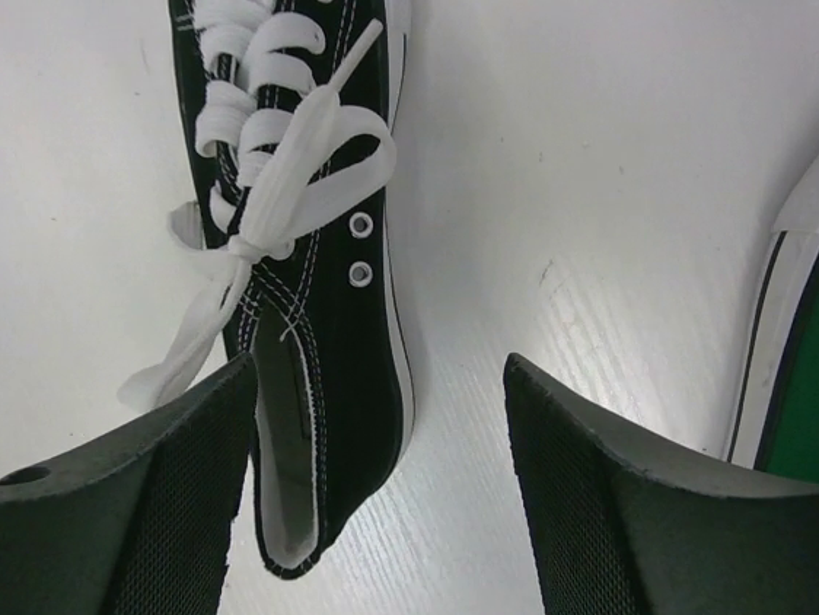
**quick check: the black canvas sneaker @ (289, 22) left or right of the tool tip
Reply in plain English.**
For alignment with the black canvas sneaker @ (289, 22), the direction of travel is left.

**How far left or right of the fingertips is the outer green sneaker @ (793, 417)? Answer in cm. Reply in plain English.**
The off-center distance of the outer green sneaker @ (793, 417) from the gripper centerline is 13.1 centimetres right.

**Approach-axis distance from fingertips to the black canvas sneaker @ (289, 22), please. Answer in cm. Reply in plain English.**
The along-axis distance from the fingertips to the black canvas sneaker @ (289, 22) works out to 8.3 centimetres.

